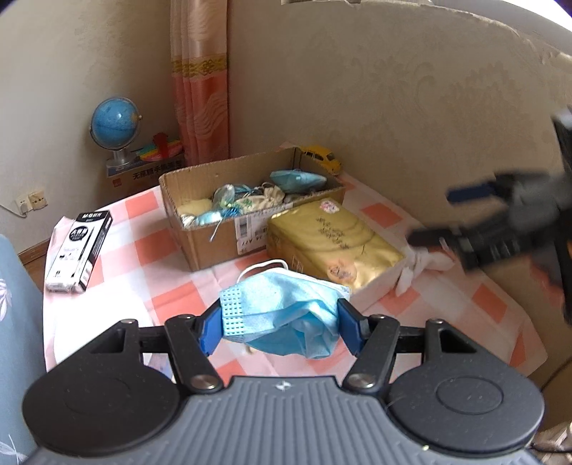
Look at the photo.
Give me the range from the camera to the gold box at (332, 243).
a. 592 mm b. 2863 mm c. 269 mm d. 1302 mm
c
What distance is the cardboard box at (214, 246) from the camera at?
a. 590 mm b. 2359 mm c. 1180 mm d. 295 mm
d
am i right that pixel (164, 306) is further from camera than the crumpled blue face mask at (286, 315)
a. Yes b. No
a
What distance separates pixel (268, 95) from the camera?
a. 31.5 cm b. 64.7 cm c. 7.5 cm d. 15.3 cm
b
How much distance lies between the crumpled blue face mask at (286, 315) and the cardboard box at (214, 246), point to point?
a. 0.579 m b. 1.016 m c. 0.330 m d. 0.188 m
d
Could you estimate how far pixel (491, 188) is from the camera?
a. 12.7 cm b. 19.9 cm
b
